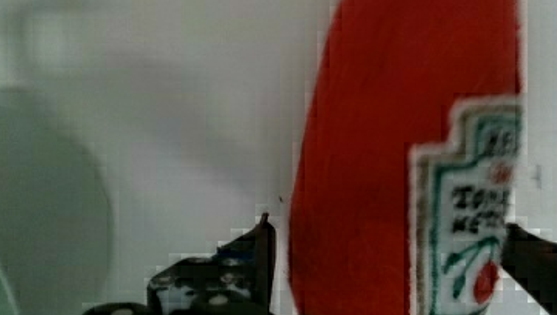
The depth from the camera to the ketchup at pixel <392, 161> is 159 mm.
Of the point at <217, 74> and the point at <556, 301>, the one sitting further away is the point at <217, 74>.
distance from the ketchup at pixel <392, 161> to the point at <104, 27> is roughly 126 mm
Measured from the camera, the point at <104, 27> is 194 mm away.
